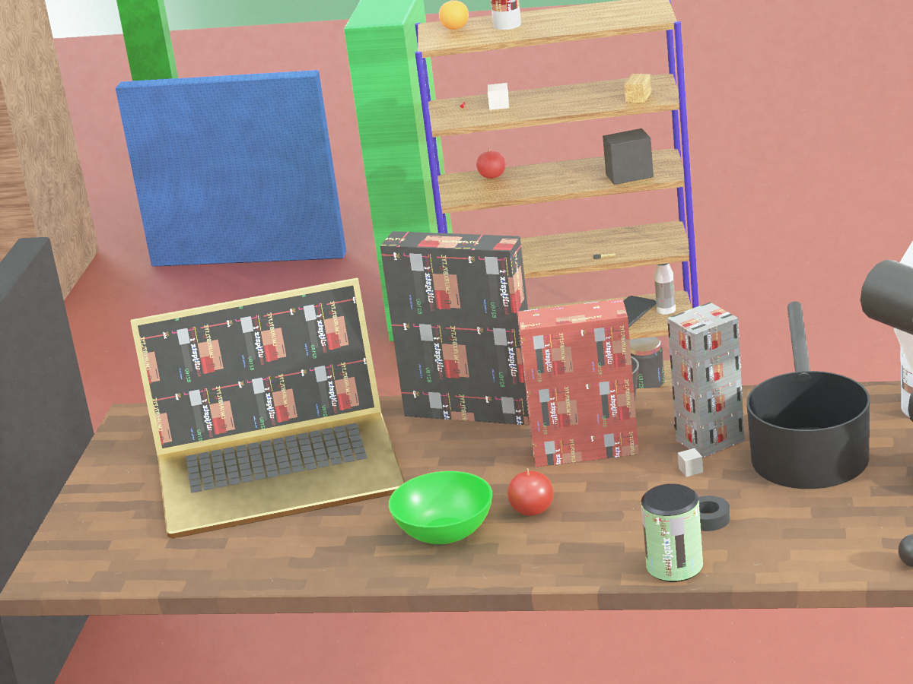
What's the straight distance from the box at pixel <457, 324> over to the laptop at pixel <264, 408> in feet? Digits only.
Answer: 1.1
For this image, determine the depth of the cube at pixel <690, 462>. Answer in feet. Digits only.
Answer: 9.2
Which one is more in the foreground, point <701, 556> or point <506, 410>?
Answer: point <701, 556>
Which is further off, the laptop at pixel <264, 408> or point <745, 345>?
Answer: point <745, 345>
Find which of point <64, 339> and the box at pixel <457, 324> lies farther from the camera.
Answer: point <64, 339>
